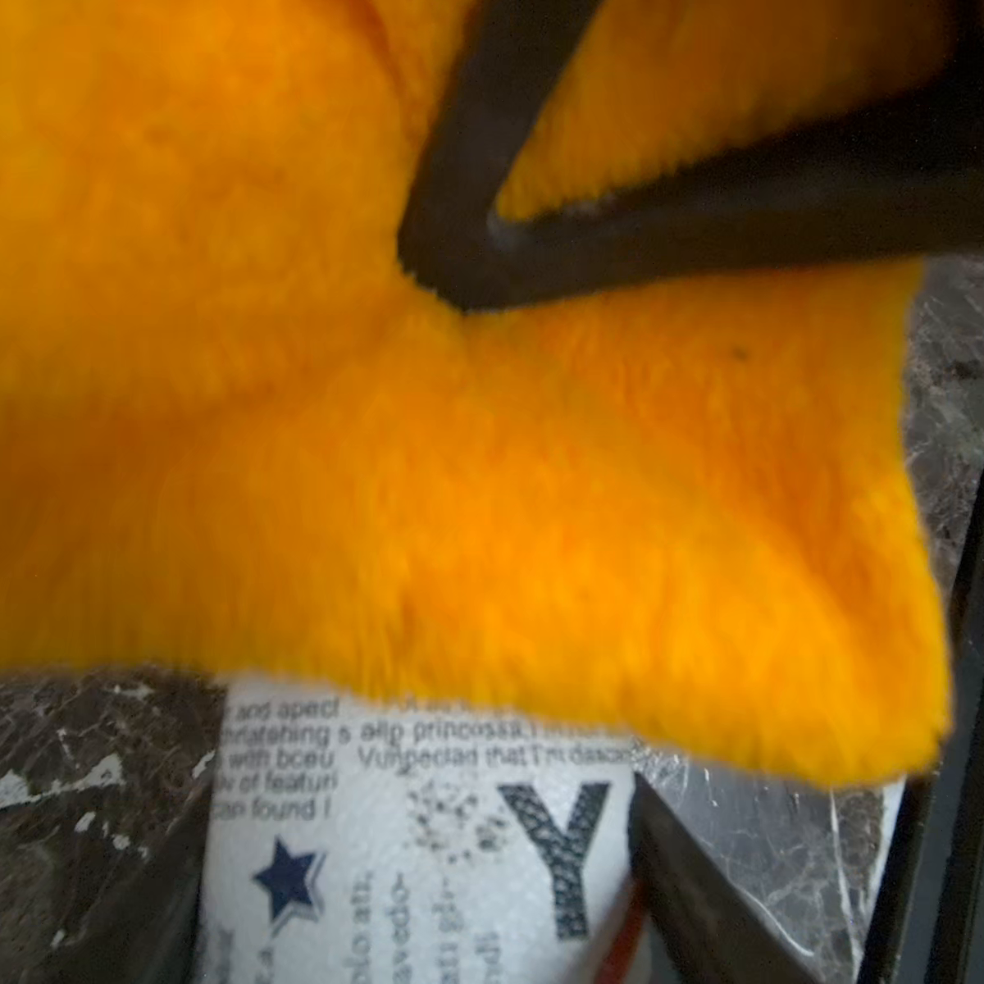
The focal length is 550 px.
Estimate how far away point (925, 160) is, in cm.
5.0
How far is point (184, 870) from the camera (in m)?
0.065
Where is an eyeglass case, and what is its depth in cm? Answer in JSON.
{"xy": [412, 870], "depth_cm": 6.6}
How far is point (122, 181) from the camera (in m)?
0.054
